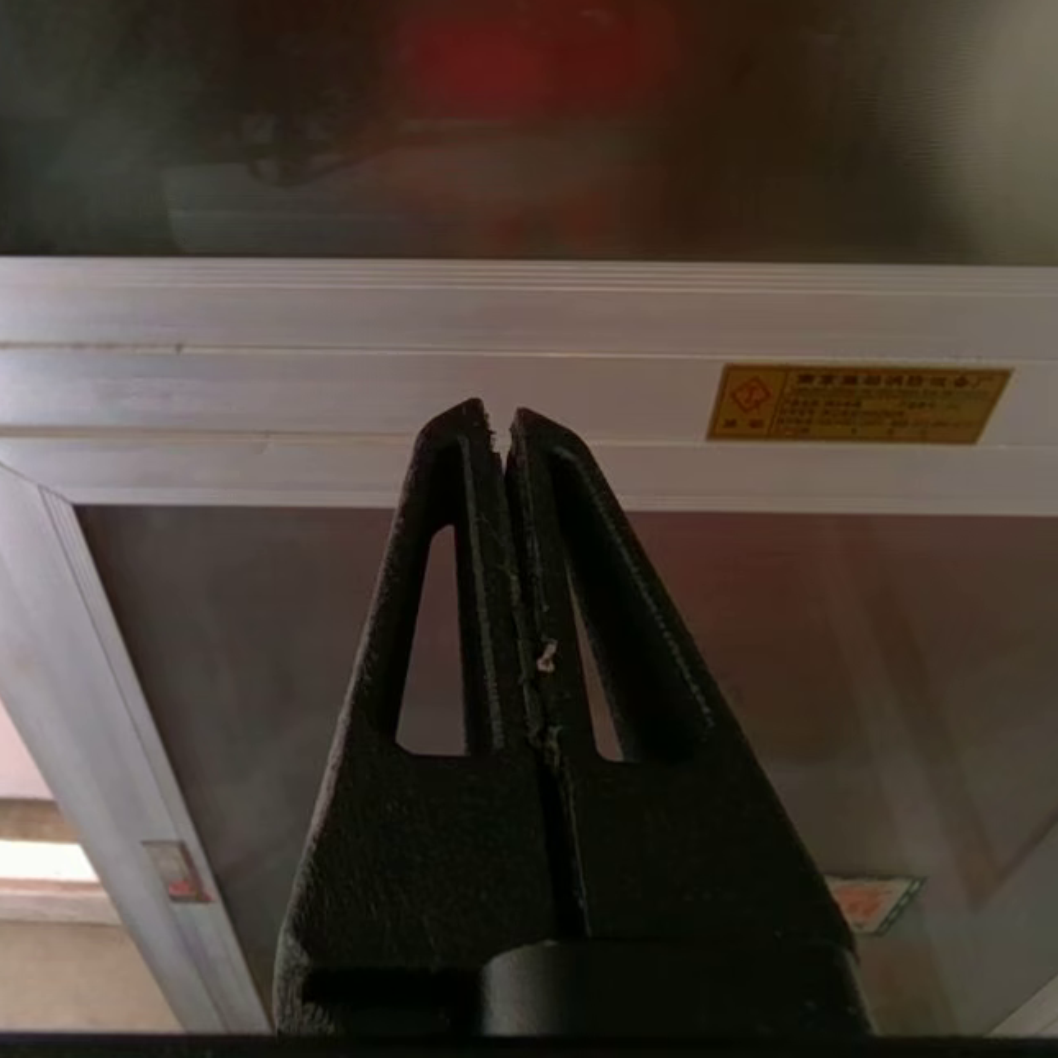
How long is it, the small yellow plate at (x=858, y=404), in m?
Answer: Measured along its longest side, the small yellow plate at (x=858, y=404) is about 0.093 m.
Need depth of the small yellow plate at (x=858, y=404) from the camera. Use m.
Answer: Along the camera's viewing axis, the small yellow plate at (x=858, y=404) is 0.350 m out.
